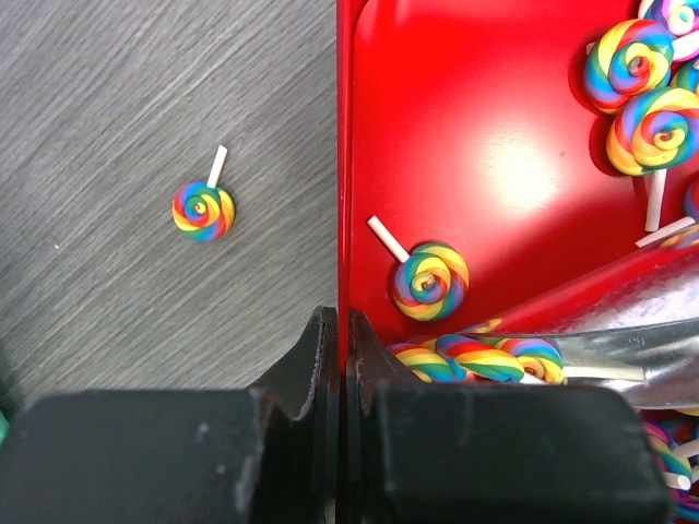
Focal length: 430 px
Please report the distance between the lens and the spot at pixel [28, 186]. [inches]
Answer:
roughly 7.7 in
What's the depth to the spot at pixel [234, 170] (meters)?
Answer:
roughly 0.179 m
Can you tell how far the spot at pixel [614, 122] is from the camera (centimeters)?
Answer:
roughly 14.1 cm
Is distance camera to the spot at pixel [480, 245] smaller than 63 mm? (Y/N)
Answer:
N
